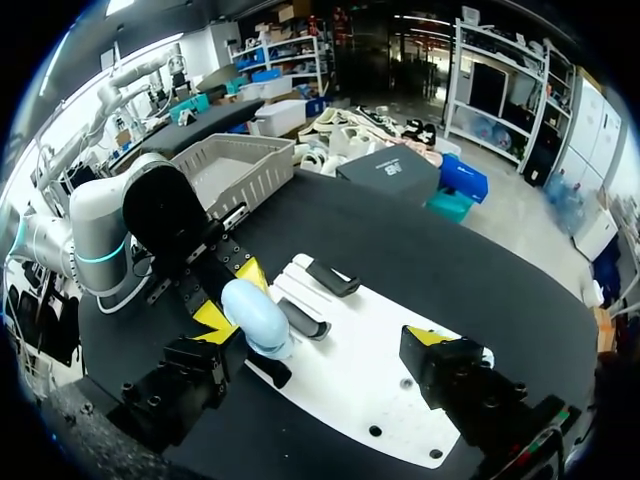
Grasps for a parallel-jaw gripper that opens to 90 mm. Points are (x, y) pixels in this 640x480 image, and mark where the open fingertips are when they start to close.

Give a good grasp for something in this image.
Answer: [[322, 298], [342, 272]]

